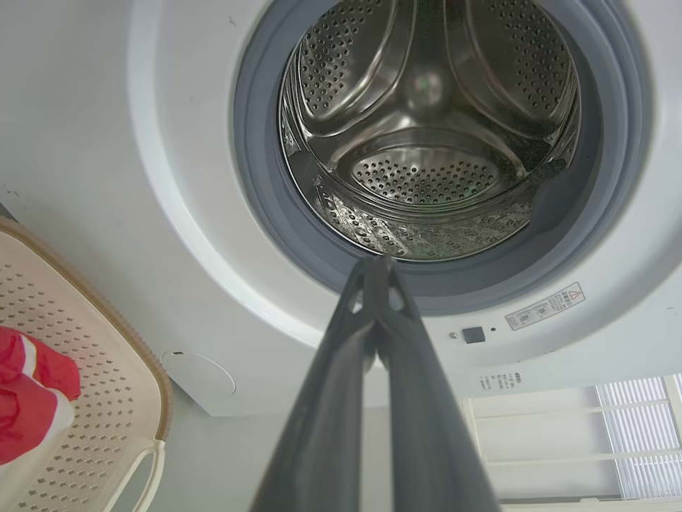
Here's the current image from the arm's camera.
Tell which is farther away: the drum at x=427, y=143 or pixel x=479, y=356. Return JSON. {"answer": "drum at x=427, y=143"}
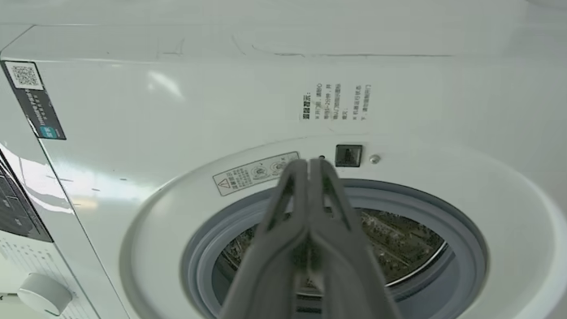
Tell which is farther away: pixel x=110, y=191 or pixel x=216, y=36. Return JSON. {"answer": "pixel x=110, y=191"}
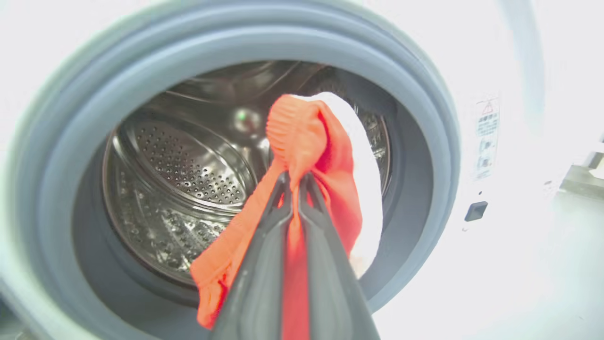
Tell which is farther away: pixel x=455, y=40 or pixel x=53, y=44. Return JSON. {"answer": "pixel x=455, y=40"}
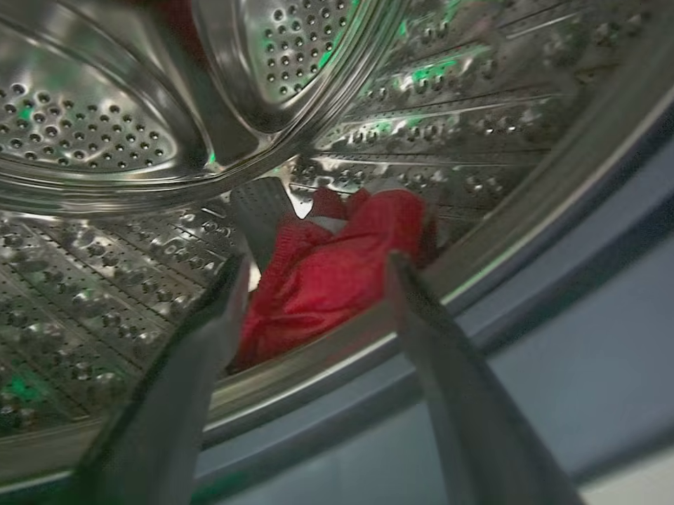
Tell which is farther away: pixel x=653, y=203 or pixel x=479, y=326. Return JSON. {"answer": "pixel x=479, y=326"}
